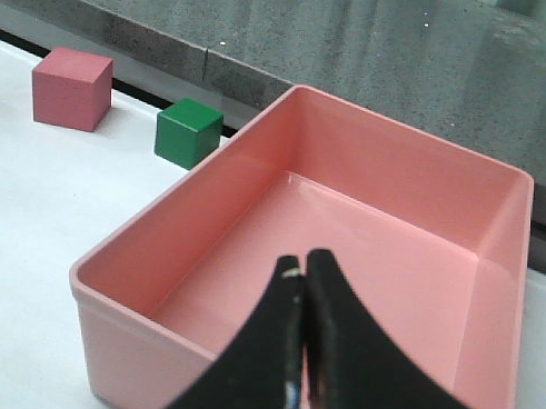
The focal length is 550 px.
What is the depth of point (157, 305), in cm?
39.9
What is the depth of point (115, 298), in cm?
34.2
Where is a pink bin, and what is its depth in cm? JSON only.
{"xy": [422, 218], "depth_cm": 54.6}
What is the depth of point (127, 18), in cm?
59.8
